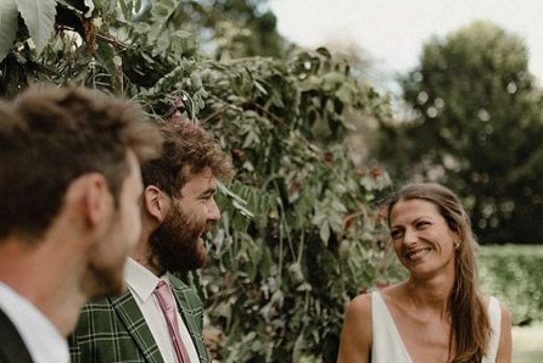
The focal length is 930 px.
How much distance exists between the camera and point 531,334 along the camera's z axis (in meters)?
20.3

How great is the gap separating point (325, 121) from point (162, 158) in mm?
1918

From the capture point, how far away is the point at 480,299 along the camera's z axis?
9.78 feet

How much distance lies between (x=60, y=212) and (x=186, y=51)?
1.77 metres

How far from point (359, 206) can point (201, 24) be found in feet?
48.2

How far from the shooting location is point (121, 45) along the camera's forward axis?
274 centimetres

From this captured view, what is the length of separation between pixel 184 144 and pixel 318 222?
1.52 metres

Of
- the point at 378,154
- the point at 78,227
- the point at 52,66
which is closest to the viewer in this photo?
the point at 78,227

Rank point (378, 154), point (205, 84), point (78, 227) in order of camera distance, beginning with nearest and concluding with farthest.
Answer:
point (78, 227)
point (205, 84)
point (378, 154)

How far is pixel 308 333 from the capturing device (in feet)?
13.0

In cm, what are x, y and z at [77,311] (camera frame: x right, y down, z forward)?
(-26, 17, 122)

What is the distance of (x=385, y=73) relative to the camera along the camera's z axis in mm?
34639

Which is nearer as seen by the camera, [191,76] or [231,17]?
[191,76]

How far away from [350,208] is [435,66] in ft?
102

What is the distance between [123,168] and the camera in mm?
1225

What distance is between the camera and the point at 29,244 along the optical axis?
3.86 feet

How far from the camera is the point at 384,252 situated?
13.4 ft

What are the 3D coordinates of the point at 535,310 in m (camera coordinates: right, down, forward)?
(6.11, 2.99, 21.88)

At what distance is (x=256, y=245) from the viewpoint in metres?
3.69

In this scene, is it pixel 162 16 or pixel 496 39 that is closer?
pixel 162 16

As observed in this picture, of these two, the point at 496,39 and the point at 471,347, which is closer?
the point at 471,347

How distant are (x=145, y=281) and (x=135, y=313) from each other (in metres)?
0.11

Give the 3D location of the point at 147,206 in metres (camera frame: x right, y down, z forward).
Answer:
(-0.30, 0.06, 2.24)
